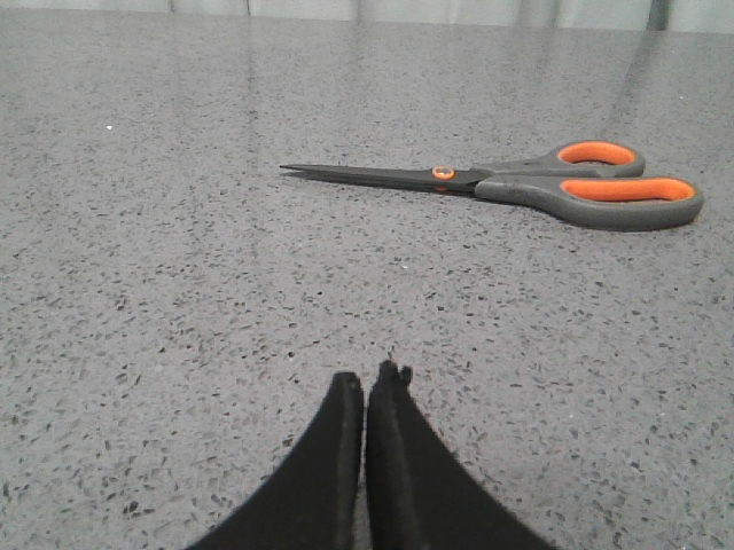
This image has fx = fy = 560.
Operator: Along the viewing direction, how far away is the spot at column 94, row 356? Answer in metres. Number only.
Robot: 0.18
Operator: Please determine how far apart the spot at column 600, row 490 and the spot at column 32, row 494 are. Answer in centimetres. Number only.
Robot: 14
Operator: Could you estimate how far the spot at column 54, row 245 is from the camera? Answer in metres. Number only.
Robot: 0.23
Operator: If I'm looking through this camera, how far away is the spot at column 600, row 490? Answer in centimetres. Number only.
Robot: 15
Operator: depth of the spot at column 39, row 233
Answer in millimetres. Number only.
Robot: 236
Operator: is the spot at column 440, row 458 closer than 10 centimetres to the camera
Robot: yes
